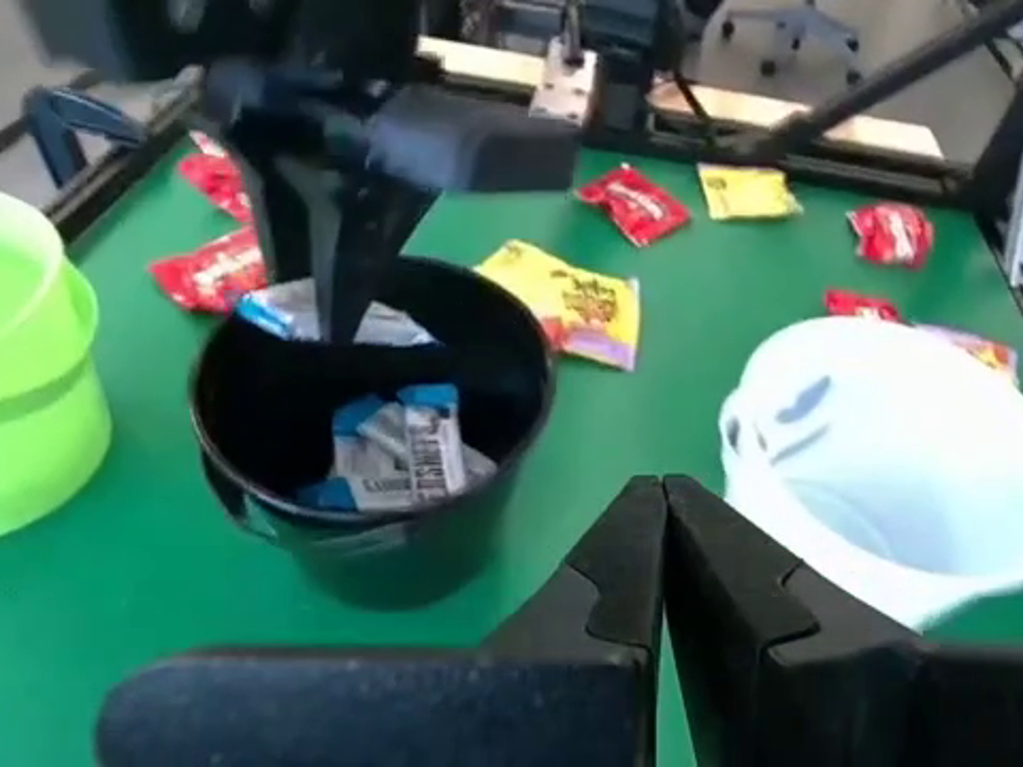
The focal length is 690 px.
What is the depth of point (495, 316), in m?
0.33
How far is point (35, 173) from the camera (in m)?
1.93
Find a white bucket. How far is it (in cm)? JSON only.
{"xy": [900, 471], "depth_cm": 38.0}
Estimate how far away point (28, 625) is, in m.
0.31
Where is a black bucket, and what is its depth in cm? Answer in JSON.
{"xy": [393, 561], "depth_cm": 27.1}
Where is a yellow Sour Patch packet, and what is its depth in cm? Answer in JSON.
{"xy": [749, 192], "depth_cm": 62.3}
